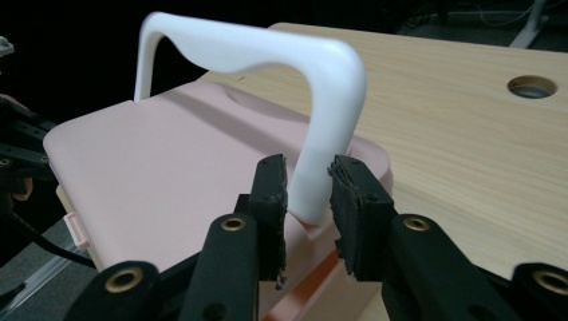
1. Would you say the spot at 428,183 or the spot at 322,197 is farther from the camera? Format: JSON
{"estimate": "spot at 428,183"}
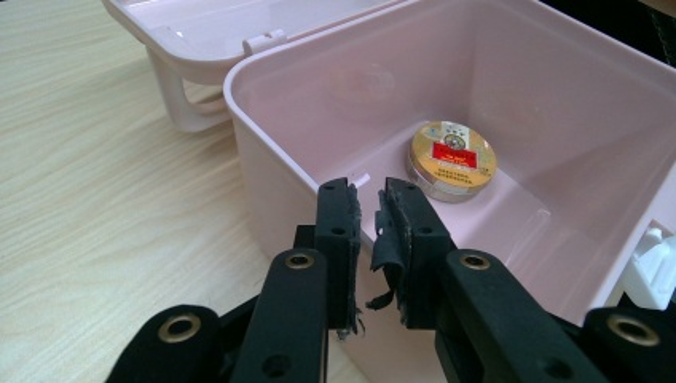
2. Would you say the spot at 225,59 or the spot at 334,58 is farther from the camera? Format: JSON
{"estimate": "spot at 334,58"}
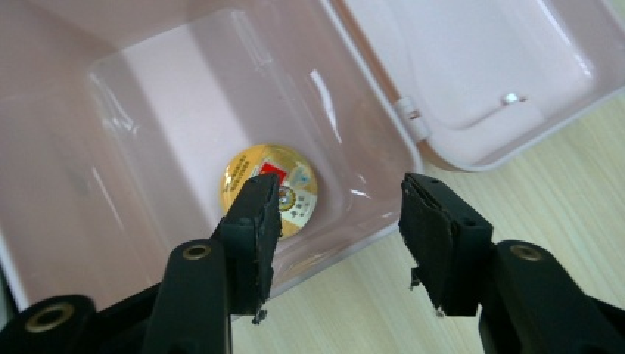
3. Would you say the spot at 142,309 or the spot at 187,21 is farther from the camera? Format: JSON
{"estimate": "spot at 187,21"}
